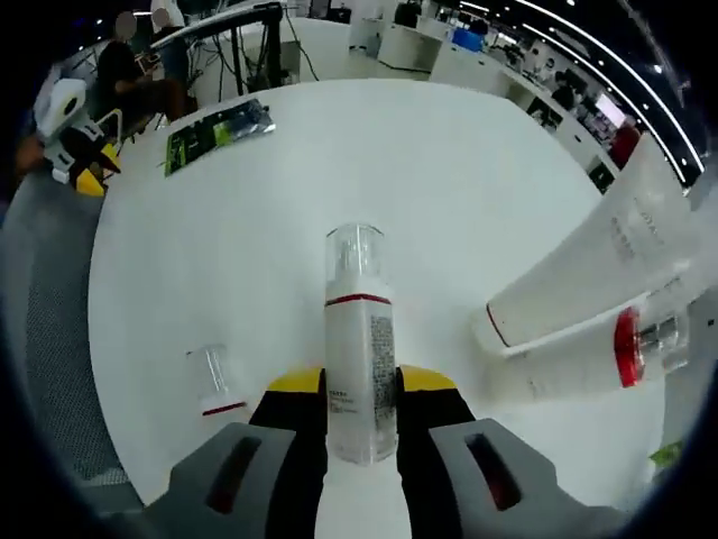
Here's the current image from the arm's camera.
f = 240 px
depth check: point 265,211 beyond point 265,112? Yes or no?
no
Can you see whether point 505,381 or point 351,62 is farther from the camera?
point 351,62
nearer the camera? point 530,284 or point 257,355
point 530,284
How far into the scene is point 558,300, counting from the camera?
9.5 cm
